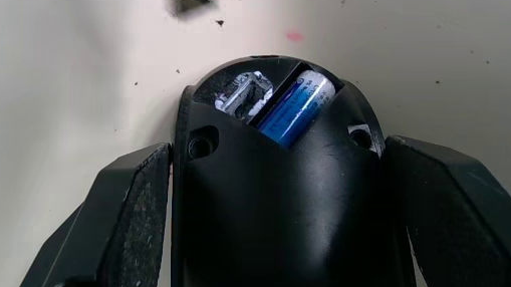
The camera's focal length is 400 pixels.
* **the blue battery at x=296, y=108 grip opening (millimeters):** 10
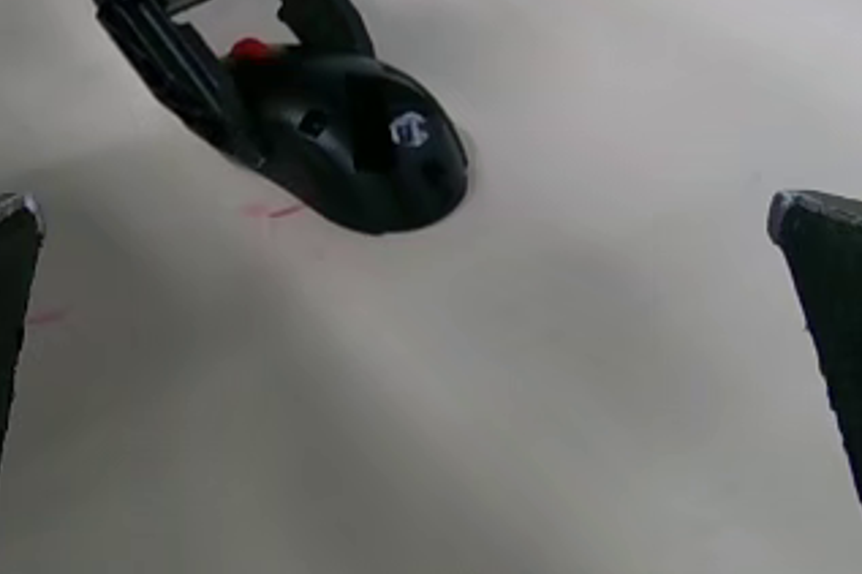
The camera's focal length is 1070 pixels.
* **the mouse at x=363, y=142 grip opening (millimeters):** 69
